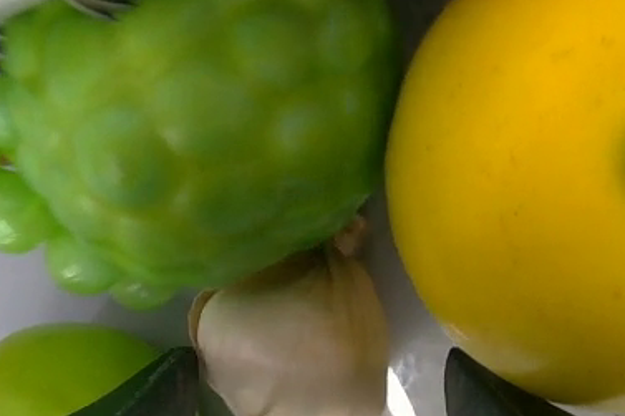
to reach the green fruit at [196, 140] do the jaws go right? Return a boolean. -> false
